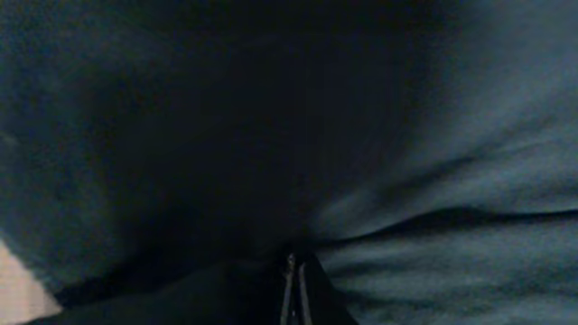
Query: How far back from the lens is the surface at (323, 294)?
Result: Maybe 6.5 cm.
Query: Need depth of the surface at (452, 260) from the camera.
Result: That's 11.0 cm.
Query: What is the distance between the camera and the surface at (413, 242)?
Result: About 10.8 cm.
